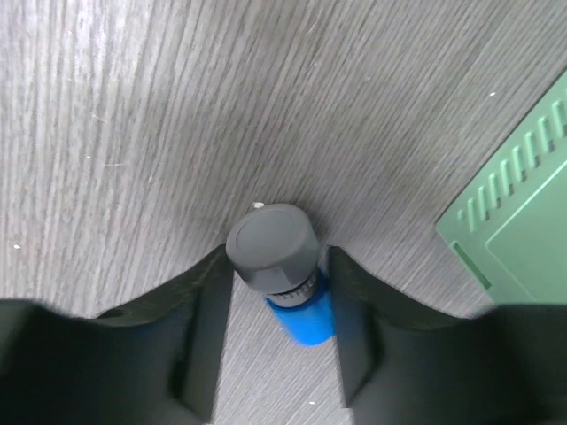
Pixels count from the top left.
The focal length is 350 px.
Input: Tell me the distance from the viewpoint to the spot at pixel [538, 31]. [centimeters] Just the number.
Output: 11.4
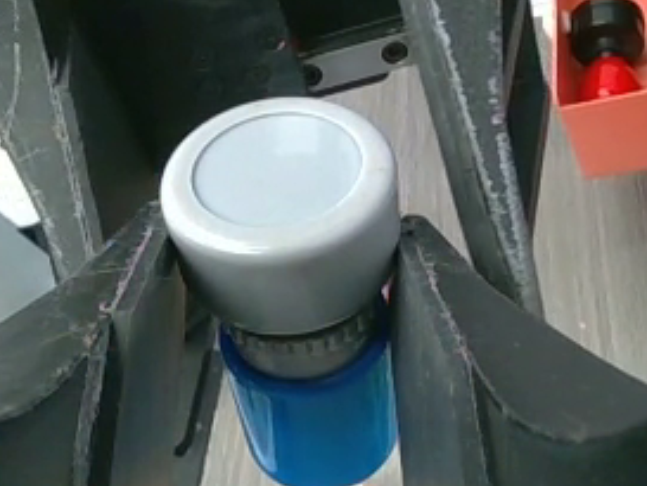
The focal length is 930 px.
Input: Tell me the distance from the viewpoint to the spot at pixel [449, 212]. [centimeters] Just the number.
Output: 59.7
